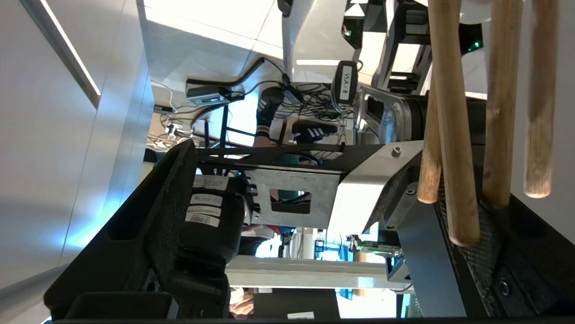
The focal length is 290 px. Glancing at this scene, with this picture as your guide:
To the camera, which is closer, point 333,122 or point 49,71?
point 49,71

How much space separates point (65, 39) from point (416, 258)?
588 mm

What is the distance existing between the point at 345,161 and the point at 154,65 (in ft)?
3.945

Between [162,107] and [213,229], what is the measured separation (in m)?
1.549

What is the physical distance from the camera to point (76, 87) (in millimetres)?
511

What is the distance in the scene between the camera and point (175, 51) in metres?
1.154

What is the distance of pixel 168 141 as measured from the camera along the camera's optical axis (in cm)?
226.1

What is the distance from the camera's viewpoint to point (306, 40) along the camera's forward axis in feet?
2.087

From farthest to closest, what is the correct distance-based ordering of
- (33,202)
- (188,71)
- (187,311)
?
1. (188,71)
2. (33,202)
3. (187,311)

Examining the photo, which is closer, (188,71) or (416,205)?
(416,205)

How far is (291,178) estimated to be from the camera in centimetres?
34.2

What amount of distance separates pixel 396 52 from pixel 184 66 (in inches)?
35.89

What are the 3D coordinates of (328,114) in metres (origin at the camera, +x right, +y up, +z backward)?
(0.227, 0.270, -1.596)

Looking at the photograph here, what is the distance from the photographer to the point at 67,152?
20.17 inches

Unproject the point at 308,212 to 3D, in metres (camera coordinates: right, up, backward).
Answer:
(0.030, -0.065, -0.400)

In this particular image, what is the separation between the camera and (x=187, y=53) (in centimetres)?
116.2

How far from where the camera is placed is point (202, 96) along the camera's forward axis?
1428 millimetres

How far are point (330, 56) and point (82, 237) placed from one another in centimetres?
71.5

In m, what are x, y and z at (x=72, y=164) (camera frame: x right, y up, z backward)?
(-0.404, 0.000, -0.548)

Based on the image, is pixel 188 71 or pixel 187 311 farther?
pixel 188 71

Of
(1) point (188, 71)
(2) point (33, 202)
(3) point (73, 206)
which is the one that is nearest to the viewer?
(2) point (33, 202)

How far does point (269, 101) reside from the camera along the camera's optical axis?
144.0 centimetres

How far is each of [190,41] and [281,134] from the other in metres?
0.847
